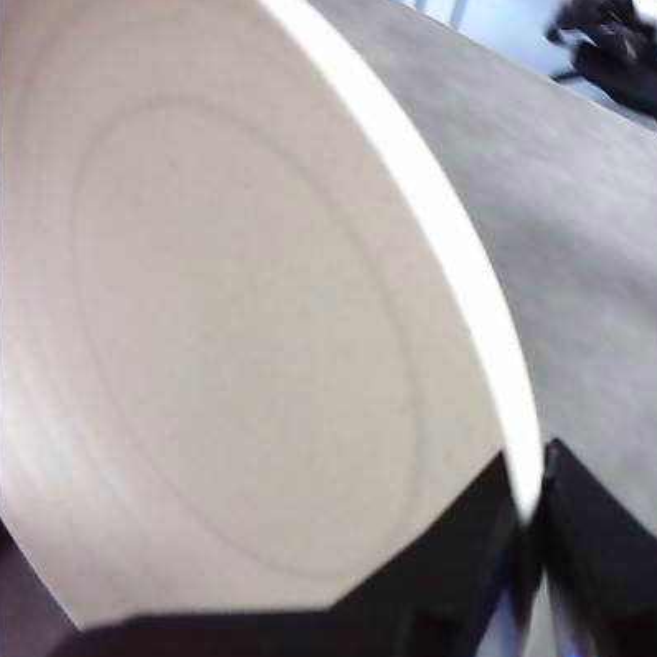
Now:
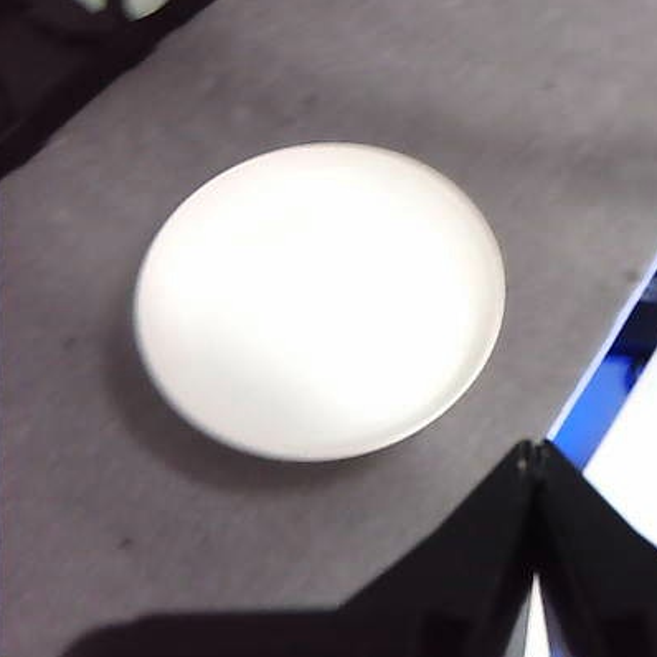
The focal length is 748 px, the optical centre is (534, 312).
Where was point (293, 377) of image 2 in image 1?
out of view
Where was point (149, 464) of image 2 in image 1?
out of view
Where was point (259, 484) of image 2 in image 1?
out of view
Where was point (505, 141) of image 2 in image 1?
hidden
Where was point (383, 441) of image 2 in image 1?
out of view
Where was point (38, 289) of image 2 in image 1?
out of view
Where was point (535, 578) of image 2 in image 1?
on the gripper
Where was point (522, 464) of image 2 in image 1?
on the gripper
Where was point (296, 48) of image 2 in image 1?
hidden
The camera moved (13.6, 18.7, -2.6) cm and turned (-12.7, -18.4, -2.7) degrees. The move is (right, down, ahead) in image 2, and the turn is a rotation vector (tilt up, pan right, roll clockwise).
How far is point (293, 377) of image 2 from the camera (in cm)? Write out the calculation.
Same point in image 1: out of view, so can't triangulate
Depth ≈ 42.2 cm
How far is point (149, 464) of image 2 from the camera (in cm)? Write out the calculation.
Same point in image 1: out of view, so can't triangulate
Depth ≈ 39.9 cm
